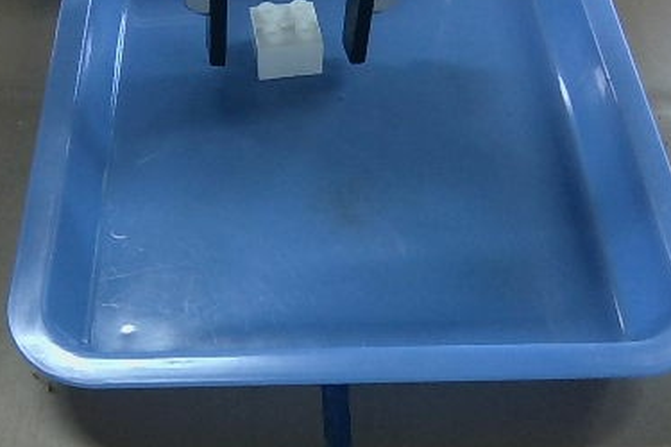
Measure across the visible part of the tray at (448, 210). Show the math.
Physical span ~ 26.2 cm
Opposite edges: (39, 126), (653, 123)
Apparent span = sqrt((653 - 39)**2 + (126 - 123)**2) = 614 px
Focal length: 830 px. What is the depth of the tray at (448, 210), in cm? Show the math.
Distance from the camera = focal length * physical span / apparent span = 830 * 26.2 / 614 = 35.4 cm
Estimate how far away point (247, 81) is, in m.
0.411
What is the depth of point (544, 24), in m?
0.436
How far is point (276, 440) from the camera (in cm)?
30.9
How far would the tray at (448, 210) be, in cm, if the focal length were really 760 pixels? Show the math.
Distance from the camera = focal length * physical span / apparent span = 760 * 26.2 / 614 = 32.4 cm
